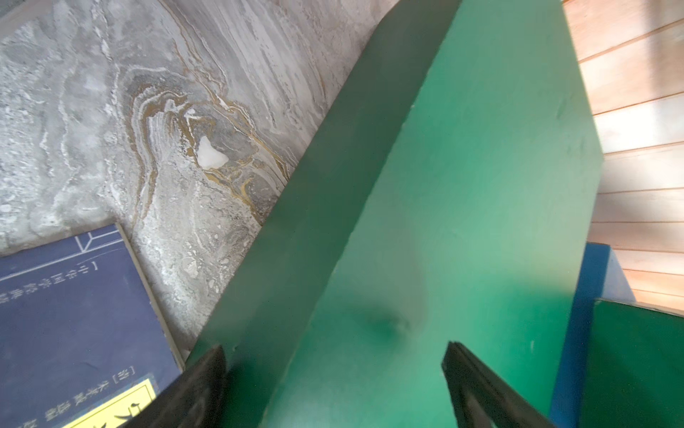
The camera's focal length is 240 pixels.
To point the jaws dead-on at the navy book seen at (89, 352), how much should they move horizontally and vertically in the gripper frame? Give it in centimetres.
Left by 13.7 cm / down by 3.4 cm

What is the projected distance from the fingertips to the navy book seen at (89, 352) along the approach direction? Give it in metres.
0.025 m

